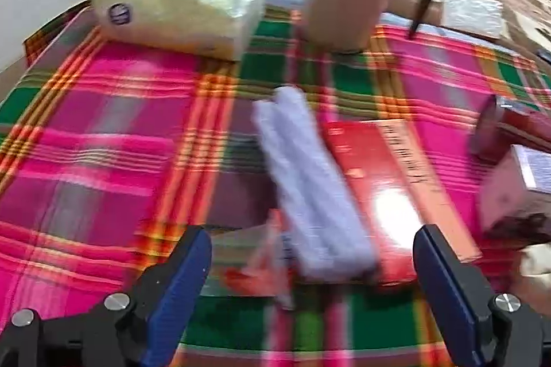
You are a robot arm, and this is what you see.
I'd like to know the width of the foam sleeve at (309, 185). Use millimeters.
36 mm.
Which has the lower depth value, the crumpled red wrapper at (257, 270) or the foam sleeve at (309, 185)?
The crumpled red wrapper.
